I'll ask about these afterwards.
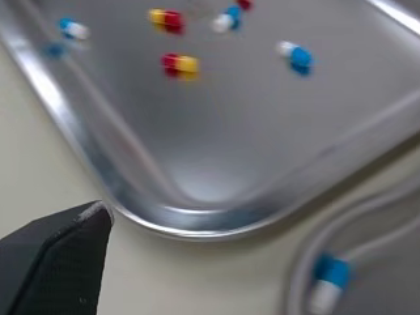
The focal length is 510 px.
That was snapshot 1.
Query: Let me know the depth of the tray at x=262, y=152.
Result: 22.5 centimetres
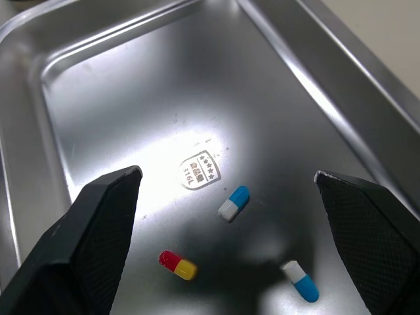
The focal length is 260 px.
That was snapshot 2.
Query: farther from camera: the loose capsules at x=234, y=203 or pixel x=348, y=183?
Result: the loose capsules at x=234, y=203
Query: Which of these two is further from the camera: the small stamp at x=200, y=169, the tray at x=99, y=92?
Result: the tray
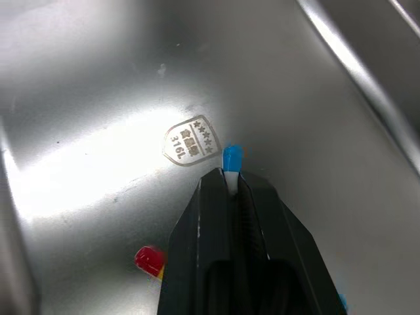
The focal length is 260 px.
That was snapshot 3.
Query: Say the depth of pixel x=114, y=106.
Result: 11.5 centimetres
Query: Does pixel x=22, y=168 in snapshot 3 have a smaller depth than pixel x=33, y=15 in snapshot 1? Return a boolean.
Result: true
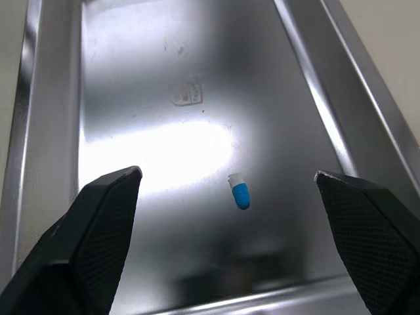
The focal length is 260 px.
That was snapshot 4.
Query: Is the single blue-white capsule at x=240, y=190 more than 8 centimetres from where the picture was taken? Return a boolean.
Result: true
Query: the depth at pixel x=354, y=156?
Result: 14.7 centimetres
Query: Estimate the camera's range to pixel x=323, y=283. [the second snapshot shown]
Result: 12.1 centimetres
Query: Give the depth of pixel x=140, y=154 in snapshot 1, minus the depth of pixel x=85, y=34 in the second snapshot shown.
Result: 4.4 centimetres
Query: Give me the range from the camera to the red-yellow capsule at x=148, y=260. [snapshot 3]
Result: 9.2 centimetres
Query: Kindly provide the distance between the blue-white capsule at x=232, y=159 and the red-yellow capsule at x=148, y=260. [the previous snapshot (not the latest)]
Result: 5.1 centimetres
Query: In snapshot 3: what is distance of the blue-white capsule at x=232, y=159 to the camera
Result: 10.8 centimetres
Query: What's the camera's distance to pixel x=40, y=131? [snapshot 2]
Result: 16.3 centimetres
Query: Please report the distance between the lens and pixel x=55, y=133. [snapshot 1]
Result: 24.9 centimetres
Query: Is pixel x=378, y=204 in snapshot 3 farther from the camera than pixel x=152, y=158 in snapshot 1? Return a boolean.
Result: false
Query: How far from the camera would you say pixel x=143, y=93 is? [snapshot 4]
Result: 17.6 centimetres
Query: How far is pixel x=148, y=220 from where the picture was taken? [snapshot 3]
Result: 10.1 centimetres
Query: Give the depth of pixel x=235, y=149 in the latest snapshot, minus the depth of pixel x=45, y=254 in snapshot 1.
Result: 8.5 centimetres
